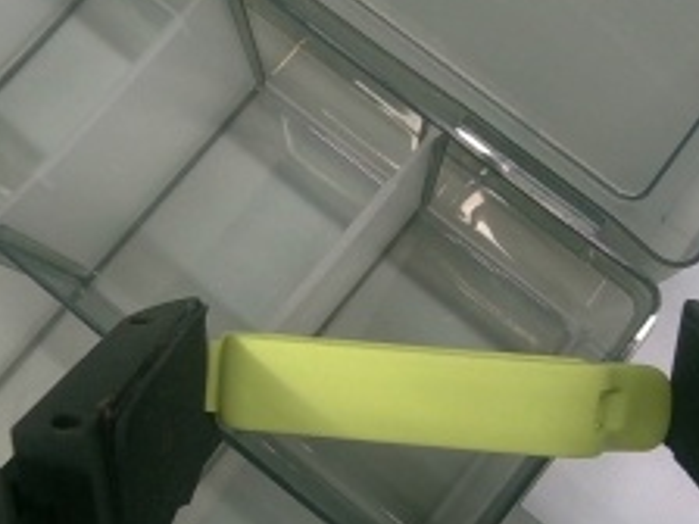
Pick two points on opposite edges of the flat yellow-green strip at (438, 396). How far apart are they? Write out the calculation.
Real span: about 1.3 cm
Edges: (434, 448), (442, 352)
Span in the image = sqrt((442 - 434)^2 + (448 - 352)^2) = 96 px
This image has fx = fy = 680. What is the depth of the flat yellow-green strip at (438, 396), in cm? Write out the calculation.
Distance from the camera = focal length * real span / span in the image = 680 * 1.3 / 96 = 9.2 cm
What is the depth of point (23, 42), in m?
0.158
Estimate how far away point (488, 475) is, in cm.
14.9
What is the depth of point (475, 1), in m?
0.165
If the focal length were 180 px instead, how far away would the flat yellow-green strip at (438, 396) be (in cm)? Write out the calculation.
Distance from the camera = focal length * real span / span in the image = 180 * 1.3 / 96 = 2.4 cm
